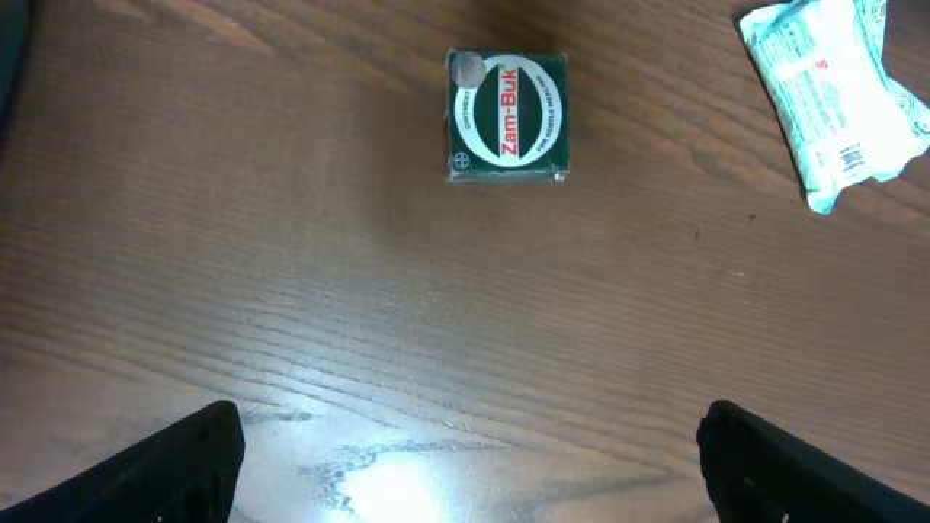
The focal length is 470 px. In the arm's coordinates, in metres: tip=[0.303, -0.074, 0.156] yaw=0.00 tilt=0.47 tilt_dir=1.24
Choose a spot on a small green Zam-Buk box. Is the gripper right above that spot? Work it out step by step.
Small green Zam-Buk box: pixel (509, 86)
Going straight down, the gripper lands at: (417, 320)
Offset right in the picture ≈ 0.043 m
Offset up in the picture ≈ 0.122 m
Picture right, in the arm's axes = (cos(yaw), sin(yaw)) = (cos(0.00), sin(0.00)) = (1.000, 0.000)
Picture up, in the arm's axes = (-sin(yaw), cos(yaw)) = (0.000, 1.000)
Move = offset right × picture right + offset up × picture up = 0.043 × (1.000, 0.000) + 0.122 × (0.000, 1.000) = (0.043, 0.122) m
New position = tip + move = (0.303, -0.074) + (0.043, 0.122) = (0.346, 0.048) m
Length of the move = √(0.043² + 0.122²) = 0.129 m
Lined up (within 0.02 m)? 0.129 ≥ 0.02, so no
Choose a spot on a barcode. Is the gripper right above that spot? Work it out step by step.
Barcode: pixel (850, 154)
Going straight down, the gripper lands at: (417, 320)
Offset right in the picture ≈ 0.249 m
Offset up in the picture ≈ 0.097 m
Picture right, in the arm's axes = (cos(yaw), sin(yaw)) = (cos(0.00), sin(0.00)) = (1.000, 0.000)
Picture up, in the arm's axes = (-sin(yaw), cos(yaw)) = (0.000, 1.000)
Move = offset right × picture right + offset up × picture up = 0.249 × (1.000, 0.000) + 0.097 × (0.000, 1.000) = (0.249, 0.097) m
New position = tip + move = (0.303, -0.074) + (0.249, 0.097) = (0.552, 0.023) m
Length of the move = √(0.249² + 0.097²) = 0.267 m
Lined up (within 0.02 m)? 0.267 ≥ 0.02, so no
